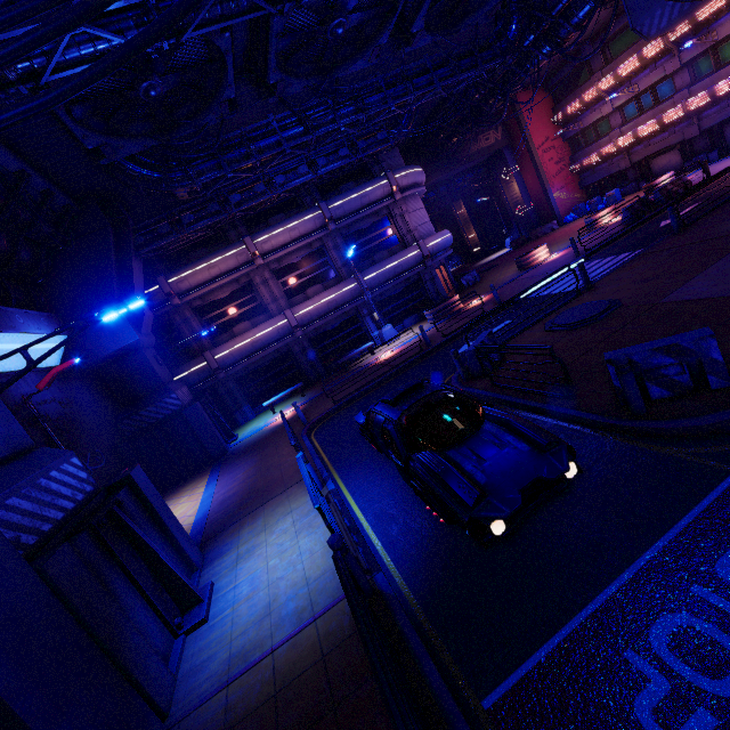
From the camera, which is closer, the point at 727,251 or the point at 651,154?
the point at 727,251

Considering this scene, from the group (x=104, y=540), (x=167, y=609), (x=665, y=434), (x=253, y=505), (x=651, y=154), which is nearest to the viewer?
(x=665, y=434)

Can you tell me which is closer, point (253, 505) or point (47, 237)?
point (253, 505)

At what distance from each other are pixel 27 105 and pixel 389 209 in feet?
75.0

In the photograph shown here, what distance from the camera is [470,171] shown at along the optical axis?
1500 inches

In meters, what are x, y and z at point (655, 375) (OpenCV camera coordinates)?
(4.88, 0.18, 6.14)

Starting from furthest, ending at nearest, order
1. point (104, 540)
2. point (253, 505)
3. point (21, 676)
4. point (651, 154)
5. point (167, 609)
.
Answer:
1. point (651, 154)
2. point (253, 505)
3. point (167, 609)
4. point (104, 540)
5. point (21, 676)

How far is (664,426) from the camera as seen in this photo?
5.60 metres

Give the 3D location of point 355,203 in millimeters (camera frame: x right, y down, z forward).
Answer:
(-595, -9908, 22406)

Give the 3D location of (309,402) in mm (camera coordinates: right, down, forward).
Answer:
(-2844, 1906, 18766)

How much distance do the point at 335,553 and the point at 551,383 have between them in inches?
224

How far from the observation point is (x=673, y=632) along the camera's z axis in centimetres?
345

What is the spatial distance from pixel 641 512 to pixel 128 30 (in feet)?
35.4

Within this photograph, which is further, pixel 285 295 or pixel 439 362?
pixel 285 295

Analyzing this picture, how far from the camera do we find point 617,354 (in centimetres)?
601

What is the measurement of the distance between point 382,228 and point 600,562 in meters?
22.9

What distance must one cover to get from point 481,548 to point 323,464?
6.41 metres

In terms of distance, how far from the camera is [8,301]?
13.0 m

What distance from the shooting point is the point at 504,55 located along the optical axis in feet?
56.2

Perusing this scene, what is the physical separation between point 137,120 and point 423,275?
678 inches

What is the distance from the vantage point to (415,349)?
18016mm

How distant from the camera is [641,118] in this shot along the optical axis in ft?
94.2

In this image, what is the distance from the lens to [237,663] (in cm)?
539
